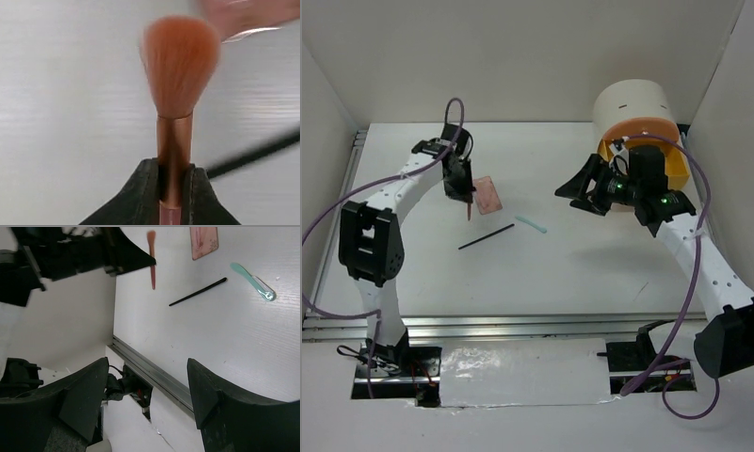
**how far away is the red-handled brush seen at (x=177, y=69) from the camera in this shot
I need it in m. Number only.**
0.110

**How do the spot at (x=130, y=2) and the spot at (x=171, y=45) compare, which is closer to the camera?**
spot at (x=171, y=45)

**What is the depth value of the spot at (x=122, y=96)? I need it in m. Number only.**
0.233

**I want to know how far the spot at (x=264, y=122) is from the camera. I need it in m. Number only.**
0.246

